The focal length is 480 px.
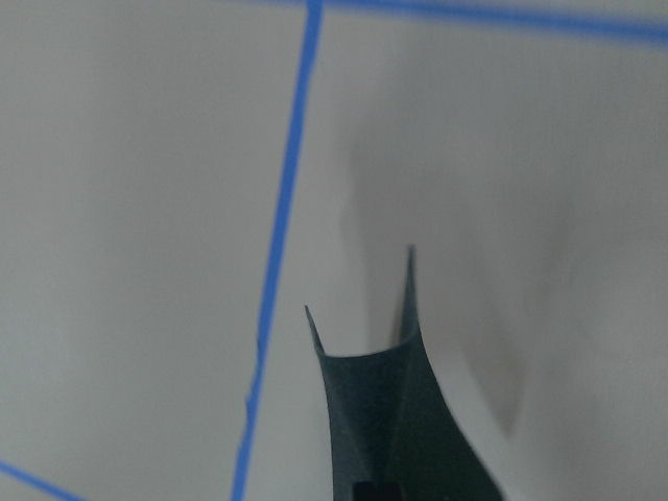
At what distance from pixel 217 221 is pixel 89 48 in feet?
0.50

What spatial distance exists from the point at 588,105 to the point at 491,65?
56 mm

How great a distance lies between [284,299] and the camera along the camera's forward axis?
0.32 meters

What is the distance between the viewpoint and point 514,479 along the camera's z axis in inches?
11.68

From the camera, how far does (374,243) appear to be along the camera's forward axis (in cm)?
29.9

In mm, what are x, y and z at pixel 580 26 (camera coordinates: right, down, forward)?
(129, -117, 251)

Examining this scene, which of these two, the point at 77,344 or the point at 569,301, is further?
the point at 77,344

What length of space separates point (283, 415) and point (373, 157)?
0.617 feet

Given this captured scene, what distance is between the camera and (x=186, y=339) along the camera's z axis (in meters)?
0.35

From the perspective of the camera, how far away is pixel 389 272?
0.980 feet

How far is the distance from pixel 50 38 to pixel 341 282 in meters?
0.27

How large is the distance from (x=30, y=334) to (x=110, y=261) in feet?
0.36

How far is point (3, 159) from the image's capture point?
37.4cm

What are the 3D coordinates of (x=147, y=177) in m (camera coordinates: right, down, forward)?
(-0.131, -0.050, 0.337)

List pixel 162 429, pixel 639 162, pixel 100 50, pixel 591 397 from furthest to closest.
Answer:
pixel 162 429
pixel 100 50
pixel 591 397
pixel 639 162

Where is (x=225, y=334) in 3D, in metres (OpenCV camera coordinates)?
(-0.076, 0.060, 0.339)

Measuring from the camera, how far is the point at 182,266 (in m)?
0.34

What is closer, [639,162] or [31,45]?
[639,162]

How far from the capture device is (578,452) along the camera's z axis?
0.932ft

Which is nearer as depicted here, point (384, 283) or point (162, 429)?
point (384, 283)

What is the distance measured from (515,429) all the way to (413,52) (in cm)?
23.2

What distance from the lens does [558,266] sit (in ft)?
0.89

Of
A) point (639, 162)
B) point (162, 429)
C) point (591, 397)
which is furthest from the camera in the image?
point (162, 429)
